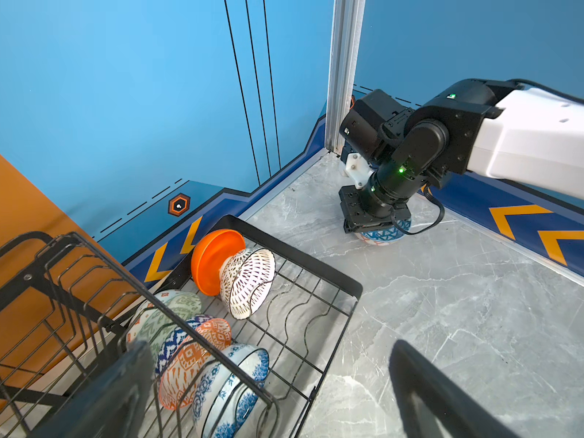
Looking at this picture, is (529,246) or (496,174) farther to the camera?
(529,246)

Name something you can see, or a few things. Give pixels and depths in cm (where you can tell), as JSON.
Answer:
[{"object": "white-black lattice bowl", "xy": [249, 282], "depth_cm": 40.4}, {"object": "blue-white floral bowl", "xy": [230, 379]}, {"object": "pale green bowl", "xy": [184, 302], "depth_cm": 35.3}, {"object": "corner post", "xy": [341, 76], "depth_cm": 58.3}, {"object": "dish rack", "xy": [294, 250], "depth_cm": 43.4}, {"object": "orange-white diamond bowl", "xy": [192, 356], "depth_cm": 30.0}]

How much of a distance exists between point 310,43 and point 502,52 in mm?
317

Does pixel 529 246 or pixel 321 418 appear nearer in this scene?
pixel 321 418

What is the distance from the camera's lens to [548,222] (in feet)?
1.630

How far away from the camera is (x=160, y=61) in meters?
0.310

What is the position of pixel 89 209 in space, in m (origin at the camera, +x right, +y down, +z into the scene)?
(-0.292, -0.013, 0.331)

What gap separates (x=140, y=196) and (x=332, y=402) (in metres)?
0.412

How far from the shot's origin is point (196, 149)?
1.370ft

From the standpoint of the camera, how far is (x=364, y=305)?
43.9 cm

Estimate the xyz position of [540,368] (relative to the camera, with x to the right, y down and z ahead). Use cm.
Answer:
(35.1, 19.8, 38.3)

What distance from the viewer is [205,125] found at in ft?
1.335

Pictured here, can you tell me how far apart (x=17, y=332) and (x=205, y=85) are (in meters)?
0.450

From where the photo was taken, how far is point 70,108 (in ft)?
0.862

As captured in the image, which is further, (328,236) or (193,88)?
(328,236)

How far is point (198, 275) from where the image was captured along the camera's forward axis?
1.251 feet

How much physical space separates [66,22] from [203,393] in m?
0.394

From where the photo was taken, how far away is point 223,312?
1.356ft
